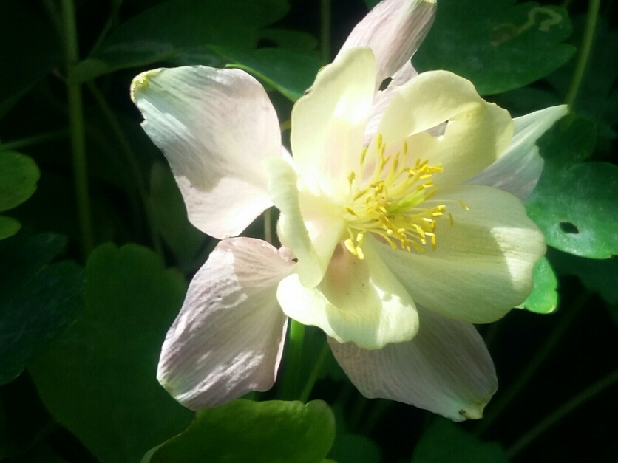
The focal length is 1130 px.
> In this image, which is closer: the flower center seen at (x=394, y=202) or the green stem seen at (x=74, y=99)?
flower center
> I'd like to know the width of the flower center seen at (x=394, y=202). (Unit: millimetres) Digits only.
16
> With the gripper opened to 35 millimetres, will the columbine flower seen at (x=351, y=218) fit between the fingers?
No
